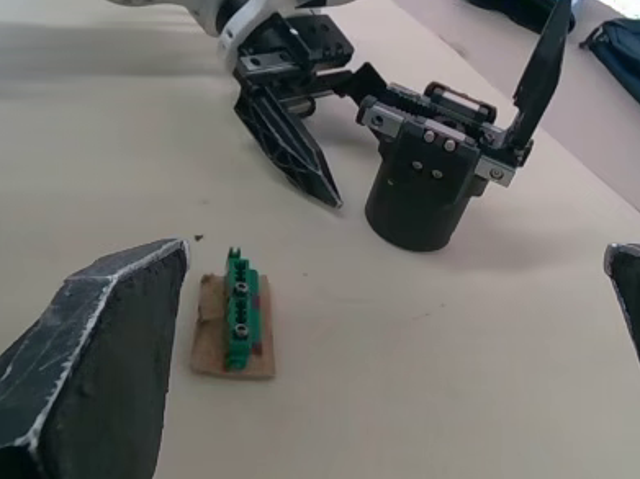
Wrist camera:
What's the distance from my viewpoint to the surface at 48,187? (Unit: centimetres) roughly 30.0 centimetres
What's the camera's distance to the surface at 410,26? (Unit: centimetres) roughly 59.3 centimetres
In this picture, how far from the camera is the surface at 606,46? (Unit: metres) roughly 0.621 metres
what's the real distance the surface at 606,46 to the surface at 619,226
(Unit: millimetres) roughly 306 millimetres
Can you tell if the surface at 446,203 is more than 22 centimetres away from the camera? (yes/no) yes
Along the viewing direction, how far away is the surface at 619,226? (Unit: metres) roughly 0.399 metres
